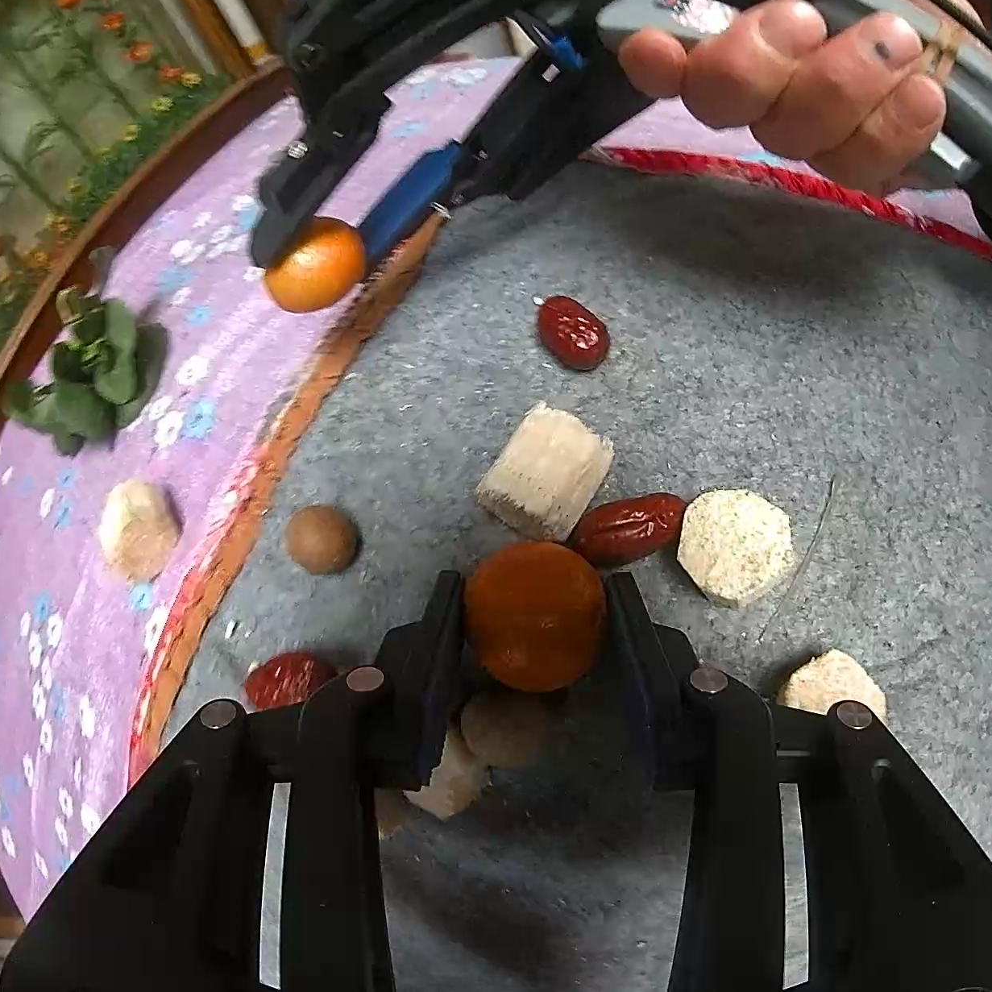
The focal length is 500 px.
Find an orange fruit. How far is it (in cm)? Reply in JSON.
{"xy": [532, 600], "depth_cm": 10.1}
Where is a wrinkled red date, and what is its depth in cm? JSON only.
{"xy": [572, 331], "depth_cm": 15.4}
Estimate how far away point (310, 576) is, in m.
0.152
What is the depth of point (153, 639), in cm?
15.4
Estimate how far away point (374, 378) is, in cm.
18.1
